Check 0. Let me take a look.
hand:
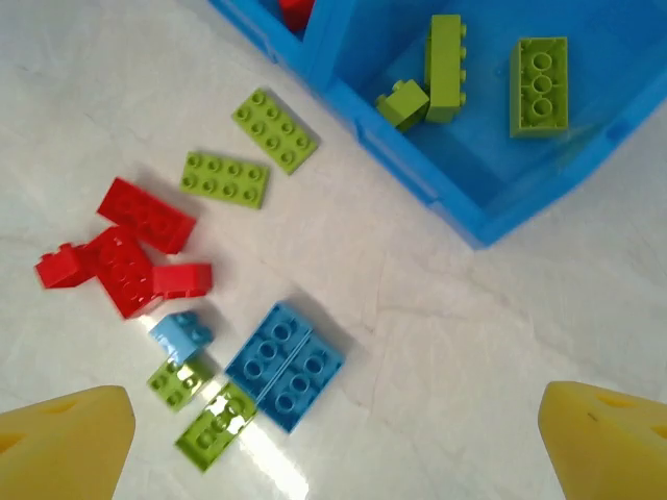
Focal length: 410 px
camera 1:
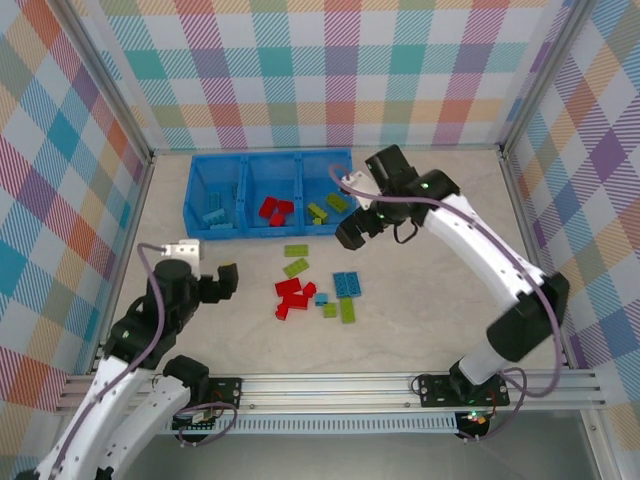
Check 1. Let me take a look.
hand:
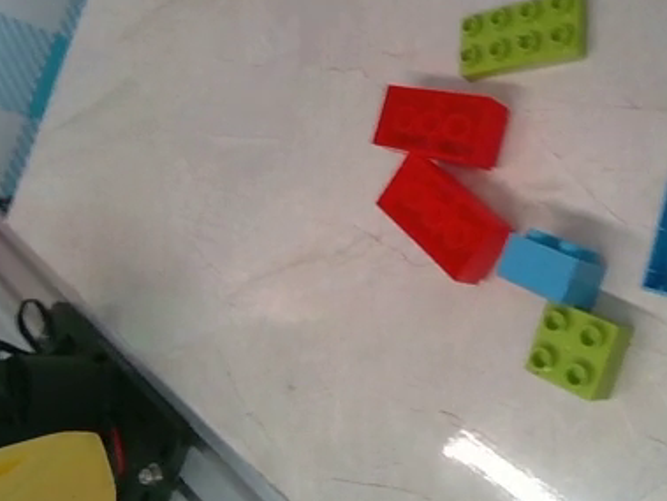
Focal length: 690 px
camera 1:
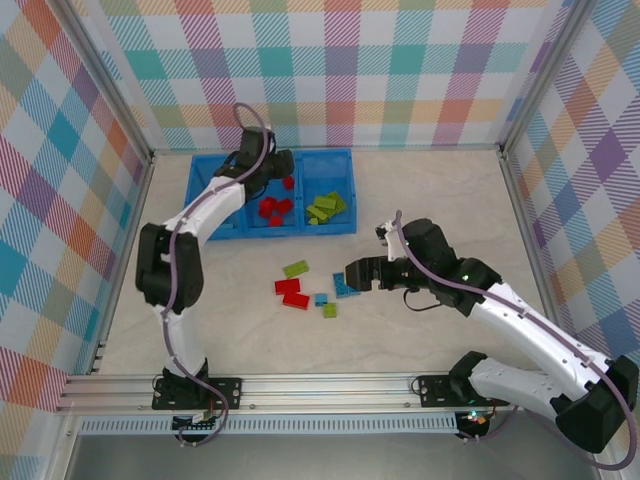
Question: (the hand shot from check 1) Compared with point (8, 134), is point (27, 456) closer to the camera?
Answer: Yes

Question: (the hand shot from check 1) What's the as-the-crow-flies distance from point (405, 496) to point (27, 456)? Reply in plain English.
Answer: I'd say 274 millimeters.

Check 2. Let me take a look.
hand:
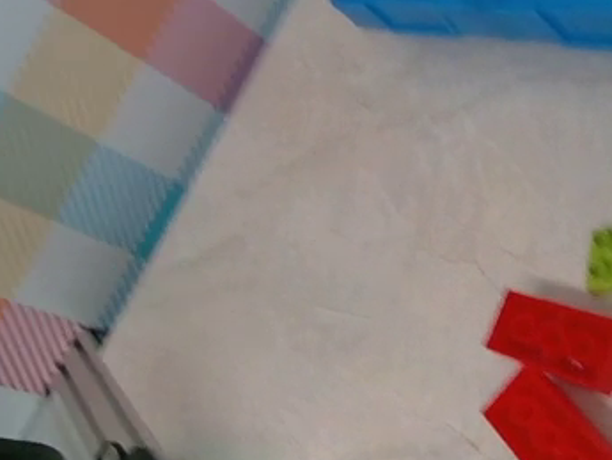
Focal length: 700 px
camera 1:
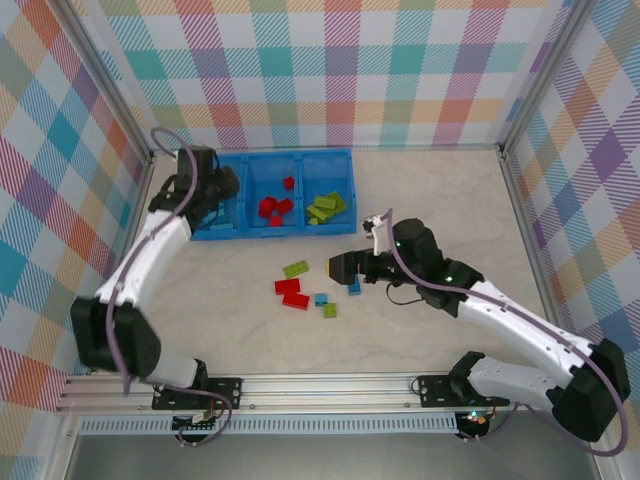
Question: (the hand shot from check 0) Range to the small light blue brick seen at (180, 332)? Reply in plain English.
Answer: 282 millimeters.

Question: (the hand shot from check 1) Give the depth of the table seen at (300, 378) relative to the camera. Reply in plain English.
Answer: It's 394 millimeters away.

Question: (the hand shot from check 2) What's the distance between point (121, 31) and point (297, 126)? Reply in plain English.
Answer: It's about 211 millimeters.

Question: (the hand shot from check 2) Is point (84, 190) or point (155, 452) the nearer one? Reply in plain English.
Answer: Point (155, 452) is nearer.

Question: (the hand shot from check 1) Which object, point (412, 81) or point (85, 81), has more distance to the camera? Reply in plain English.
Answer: Looks like point (85, 81).

